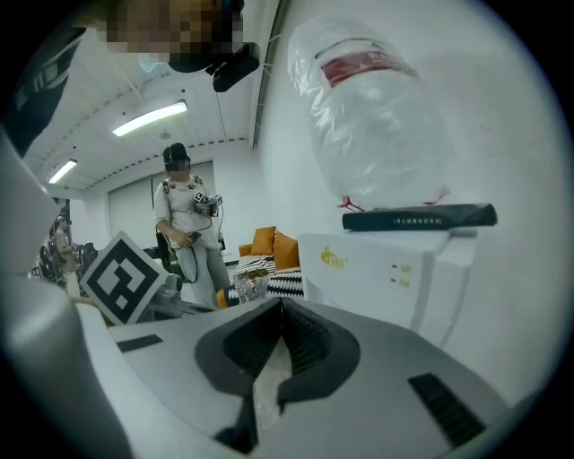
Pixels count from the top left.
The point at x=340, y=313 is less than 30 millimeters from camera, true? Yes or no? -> no
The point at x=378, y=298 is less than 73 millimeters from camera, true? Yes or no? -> no
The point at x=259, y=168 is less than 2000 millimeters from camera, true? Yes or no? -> no
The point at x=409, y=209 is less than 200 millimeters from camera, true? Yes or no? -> yes
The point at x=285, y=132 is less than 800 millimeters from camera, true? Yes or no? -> no
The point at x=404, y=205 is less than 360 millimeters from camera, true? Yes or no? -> yes
